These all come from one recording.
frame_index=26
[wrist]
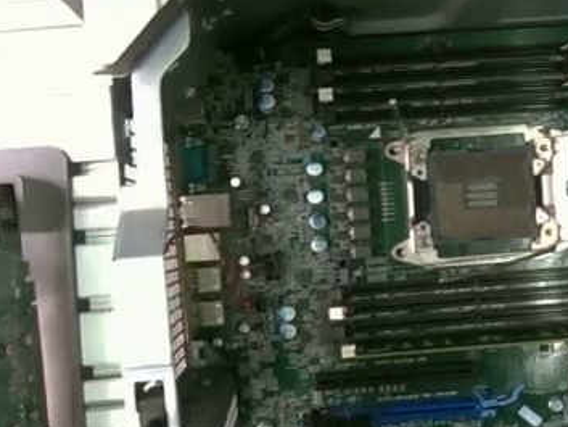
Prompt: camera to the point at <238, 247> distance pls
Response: 13.7in

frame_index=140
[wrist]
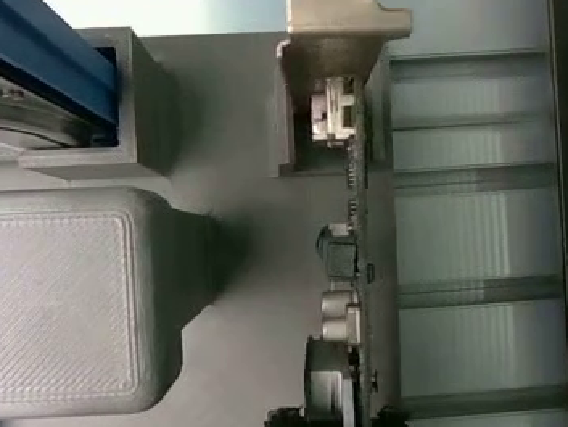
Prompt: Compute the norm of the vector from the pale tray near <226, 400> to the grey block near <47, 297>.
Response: 5.9in

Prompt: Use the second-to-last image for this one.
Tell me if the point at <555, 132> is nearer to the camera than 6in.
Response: no

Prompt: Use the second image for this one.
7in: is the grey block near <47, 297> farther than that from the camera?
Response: no

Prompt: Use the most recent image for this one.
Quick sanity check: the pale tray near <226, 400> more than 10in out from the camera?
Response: no

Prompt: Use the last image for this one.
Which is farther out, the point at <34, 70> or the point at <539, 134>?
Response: the point at <539, 134>

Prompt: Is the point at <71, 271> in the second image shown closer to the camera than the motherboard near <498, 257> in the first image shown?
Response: yes

